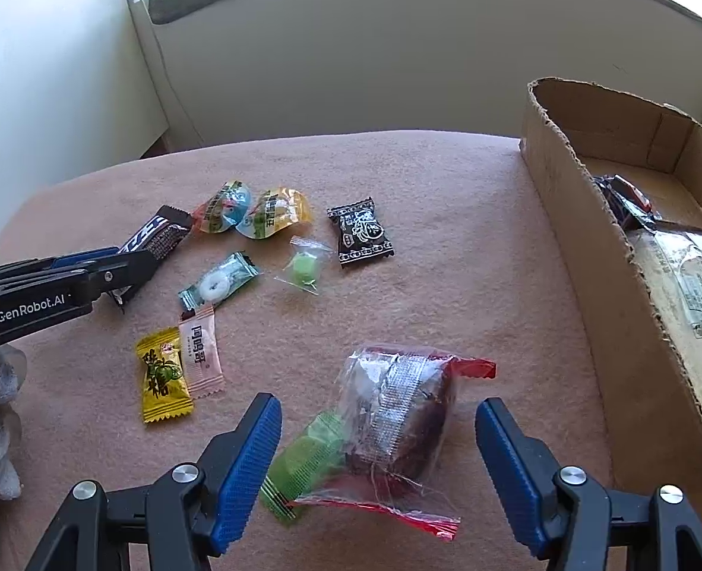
<question>depth from camera for the surface at (467, 49)
Reply in plain English.</question>
<answer>506 millimetres from the camera.</answer>
<question>From this vantage point, how far off is the surface at (348, 409)? Reply in plain English.</question>
<answer>The camera is 114 millimetres from the surface at (348, 409).</answer>
<question>How far away from the viewer does the surface at (538, 19) sit? Reply in plain English.</question>
<answer>Approximately 430 millimetres.</answer>
<question>Work out how far the surface at (388, 178) is from the surface at (348, 409). Reply in plain English.</question>
<answer>Just about 168 millimetres.</answer>
<question>what is distance of the surface at (496, 38) to the camera
Reply in plain English.</question>
<answer>The camera is 479 millimetres from the surface at (496, 38).</answer>
